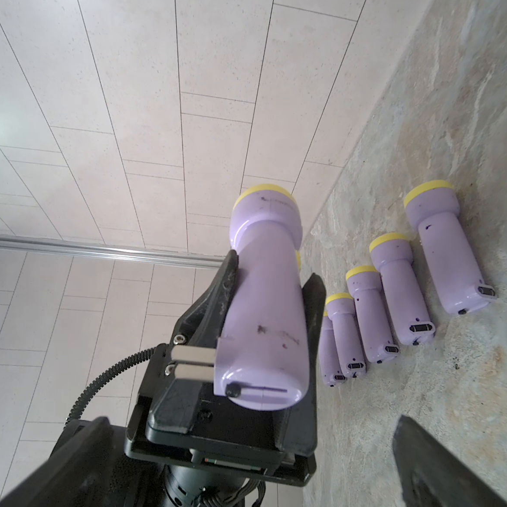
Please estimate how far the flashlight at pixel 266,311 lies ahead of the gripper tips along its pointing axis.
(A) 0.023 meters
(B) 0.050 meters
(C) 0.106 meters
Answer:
B
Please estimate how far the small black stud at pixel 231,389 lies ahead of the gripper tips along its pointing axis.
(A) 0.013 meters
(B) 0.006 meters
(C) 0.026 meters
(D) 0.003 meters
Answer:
C
